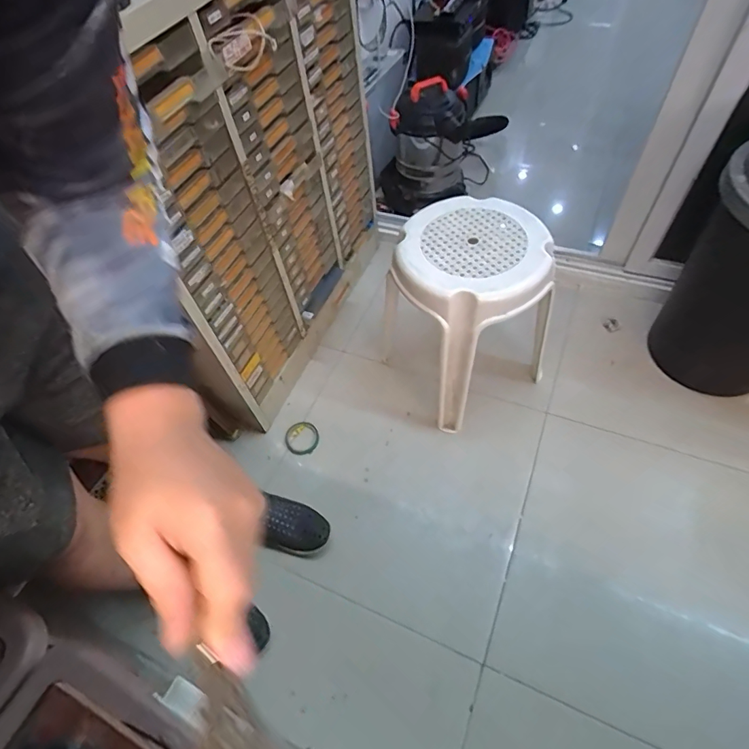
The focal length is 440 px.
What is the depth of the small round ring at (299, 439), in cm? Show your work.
Edges: (284, 439), (319, 439)
True size ≈ 9.4 cm
Size in pixels = 319 - 284 = 35 px
Depth = focal length * true size / size in pixels = 440 * 9.4 / 35 = 118.2 cm
